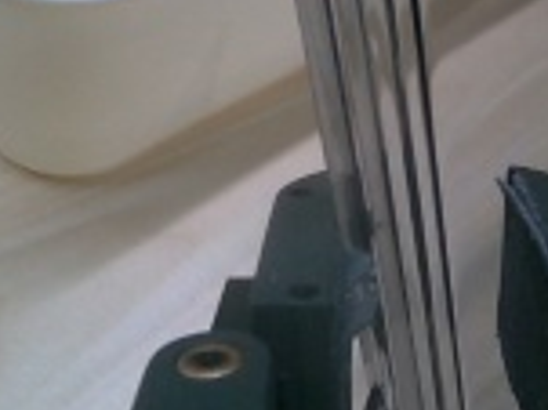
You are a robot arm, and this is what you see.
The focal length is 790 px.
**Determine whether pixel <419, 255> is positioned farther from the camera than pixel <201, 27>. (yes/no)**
No.

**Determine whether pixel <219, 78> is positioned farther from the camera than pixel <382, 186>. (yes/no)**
Yes.

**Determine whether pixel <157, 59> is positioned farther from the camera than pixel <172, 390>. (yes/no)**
Yes.

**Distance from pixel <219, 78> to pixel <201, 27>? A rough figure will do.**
30 millimetres.

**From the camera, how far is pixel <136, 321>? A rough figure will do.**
216 millimetres.

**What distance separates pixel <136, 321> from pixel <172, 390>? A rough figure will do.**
151 millimetres.

